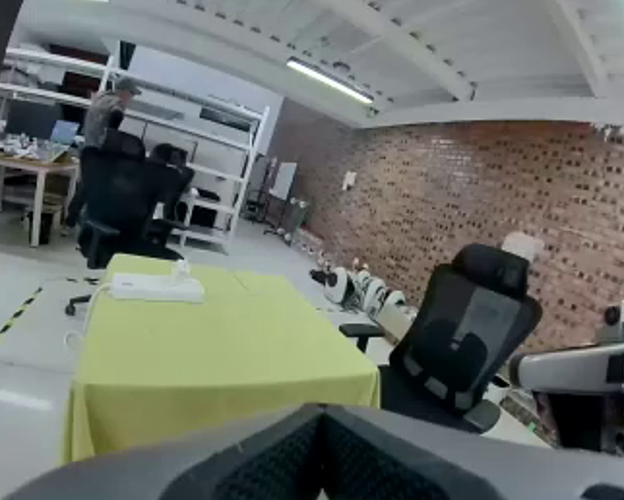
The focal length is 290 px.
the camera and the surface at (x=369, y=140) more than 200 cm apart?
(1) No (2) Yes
2
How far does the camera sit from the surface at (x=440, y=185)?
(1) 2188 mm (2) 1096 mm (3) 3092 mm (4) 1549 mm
3
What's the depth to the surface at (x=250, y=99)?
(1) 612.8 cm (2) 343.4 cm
1
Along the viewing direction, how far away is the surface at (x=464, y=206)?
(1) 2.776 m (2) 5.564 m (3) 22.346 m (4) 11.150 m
1
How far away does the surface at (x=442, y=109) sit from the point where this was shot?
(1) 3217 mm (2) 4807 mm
1
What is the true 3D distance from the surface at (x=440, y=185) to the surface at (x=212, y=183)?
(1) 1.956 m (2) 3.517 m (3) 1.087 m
2
